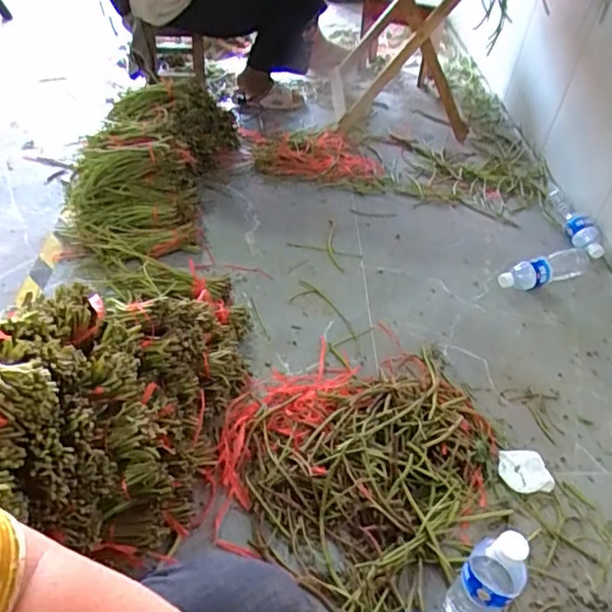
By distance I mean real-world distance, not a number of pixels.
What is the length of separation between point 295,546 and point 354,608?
0.119 m

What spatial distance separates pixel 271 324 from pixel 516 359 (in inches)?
19.80

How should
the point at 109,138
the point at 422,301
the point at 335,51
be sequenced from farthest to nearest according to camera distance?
1. the point at 335,51
2. the point at 109,138
3. the point at 422,301

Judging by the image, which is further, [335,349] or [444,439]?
[335,349]

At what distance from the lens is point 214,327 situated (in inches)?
39.51

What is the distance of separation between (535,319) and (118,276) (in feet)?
3.038

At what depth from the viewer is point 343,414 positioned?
3.099 feet

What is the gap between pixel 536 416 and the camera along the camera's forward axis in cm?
102.4

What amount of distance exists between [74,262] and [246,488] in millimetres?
714

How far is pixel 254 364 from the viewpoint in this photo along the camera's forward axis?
1.054 meters

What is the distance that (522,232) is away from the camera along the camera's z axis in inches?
60.31

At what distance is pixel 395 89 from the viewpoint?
2284 millimetres

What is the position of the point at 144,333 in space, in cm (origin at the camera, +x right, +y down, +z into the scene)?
(-25.2, 4.3, 86.3)

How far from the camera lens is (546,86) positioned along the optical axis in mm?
1930

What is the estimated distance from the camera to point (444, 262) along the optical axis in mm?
1342

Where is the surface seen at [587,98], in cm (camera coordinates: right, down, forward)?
(82.8, -61.0, 162.8)

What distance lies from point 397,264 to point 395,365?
331 mm

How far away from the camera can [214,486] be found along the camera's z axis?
0.866 metres

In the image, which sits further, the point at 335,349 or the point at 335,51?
the point at 335,51

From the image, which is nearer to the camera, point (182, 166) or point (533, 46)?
point (182, 166)

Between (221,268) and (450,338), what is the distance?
1.704ft

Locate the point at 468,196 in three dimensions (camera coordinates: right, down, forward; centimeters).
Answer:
(48.2, -32.5, 163.6)

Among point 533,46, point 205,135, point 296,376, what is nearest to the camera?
point 296,376
